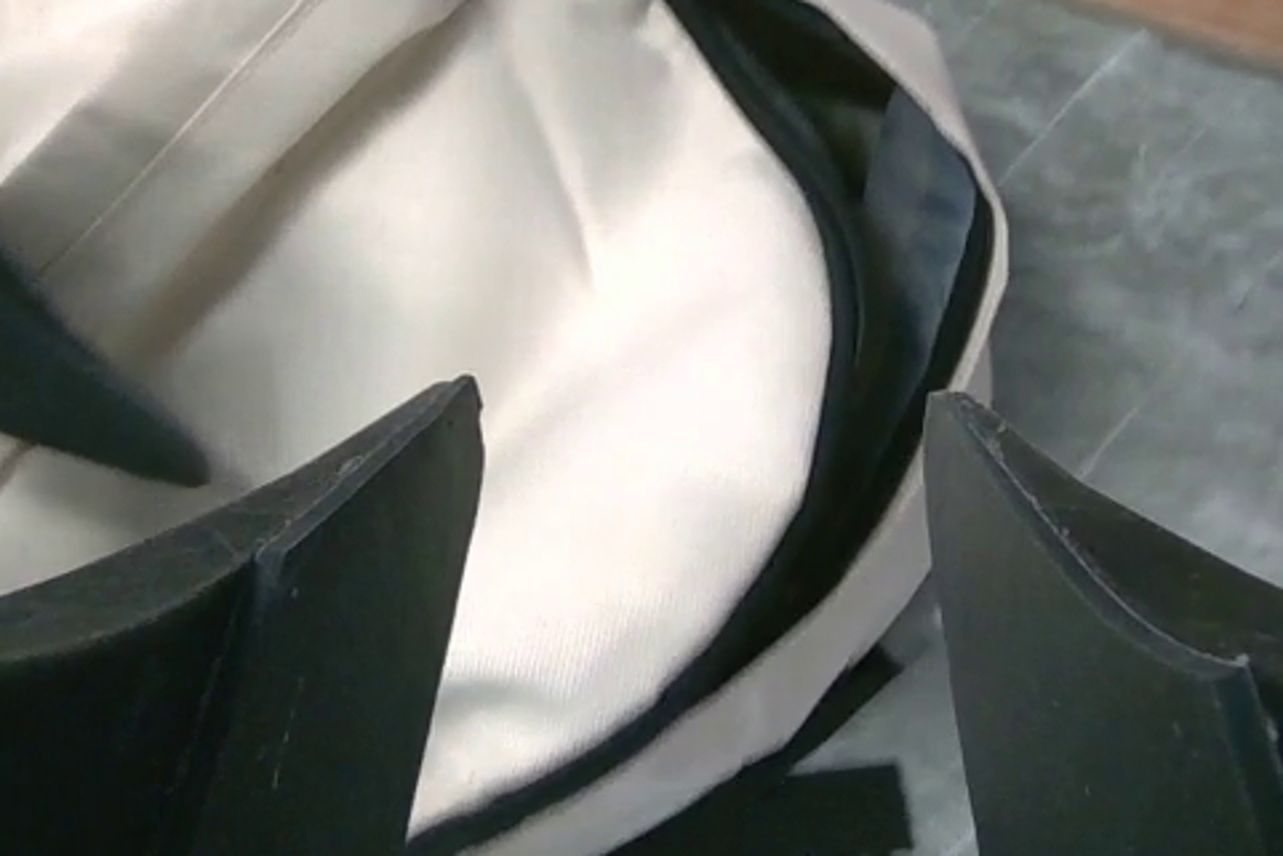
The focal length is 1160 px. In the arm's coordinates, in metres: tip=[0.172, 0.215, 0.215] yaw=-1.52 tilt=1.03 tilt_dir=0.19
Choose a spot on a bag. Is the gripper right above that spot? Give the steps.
Bag: pixel (401, 92)
Spot straight below the gripper: (803, 421)
Gap right in the picture ≈ -0.099 m
Gap up in the picture ≈ 0.077 m
Picture right, in the arm's axes = (cos(yaw), sin(yaw)) = (cos(-1.52), sin(-1.52)) = (0.051, -0.999)
Picture up, in the arm's axes = (-sin(yaw), cos(yaw)) = (0.999, 0.051)
Move = gap right × picture right + gap up × picture up = -0.099 × (0.051, -0.999) + 0.077 × (0.999, 0.051) = (0.072, 0.103) m
New position = tip + move = (0.172, 0.215) + (0.072, 0.103) = (0.244, 0.318) m
Length of the move = √(0.072² + 0.103²) = 0.126 m
Lined up (within 0.02 m)? 0.126 ≥ 0.02, so no
